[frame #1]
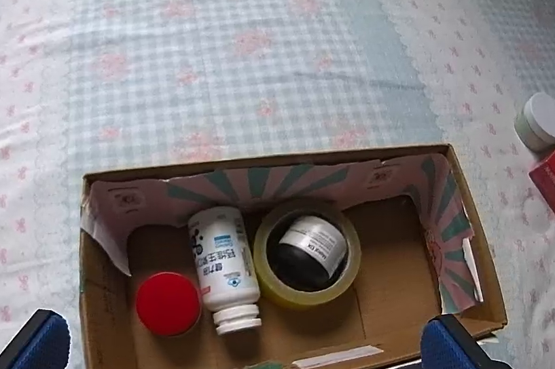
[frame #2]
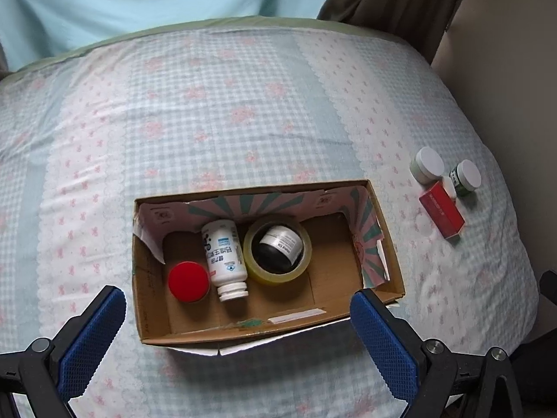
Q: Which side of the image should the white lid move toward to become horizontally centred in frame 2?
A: left
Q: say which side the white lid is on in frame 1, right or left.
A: right
